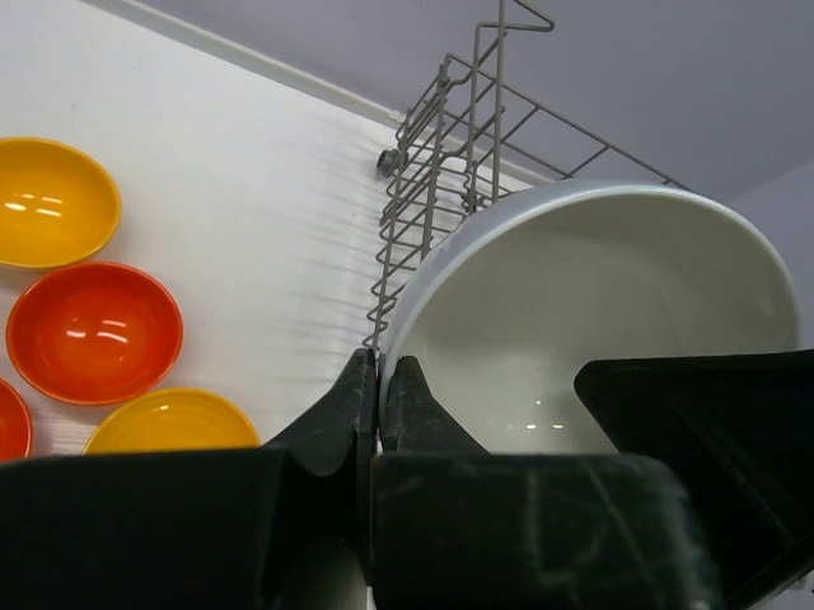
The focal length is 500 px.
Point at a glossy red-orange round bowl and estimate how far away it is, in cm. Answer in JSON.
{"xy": [94, 333], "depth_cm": 38.2}
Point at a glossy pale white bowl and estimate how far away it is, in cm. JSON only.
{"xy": [575, 272], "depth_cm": 16.3}
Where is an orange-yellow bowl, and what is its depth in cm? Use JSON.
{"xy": [176, 418], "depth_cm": 38.2}
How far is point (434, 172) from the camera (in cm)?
43.6
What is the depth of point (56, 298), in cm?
36.5
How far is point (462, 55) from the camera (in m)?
0.582
